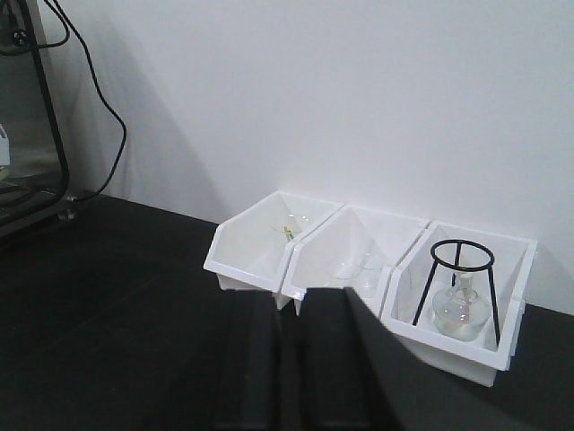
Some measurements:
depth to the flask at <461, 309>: 0.634 m
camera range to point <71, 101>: 1.176 m
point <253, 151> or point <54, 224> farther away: Point <54, 224>
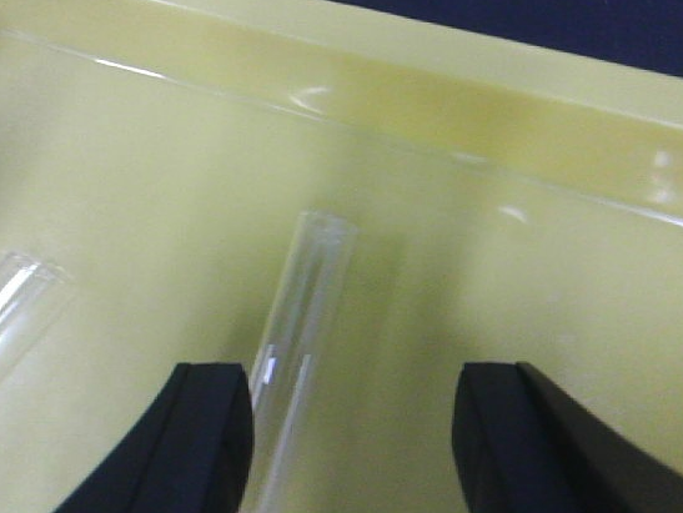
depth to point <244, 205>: 0.203 m
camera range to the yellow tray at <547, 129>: 0.165 m
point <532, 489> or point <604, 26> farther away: Point <604, 26>
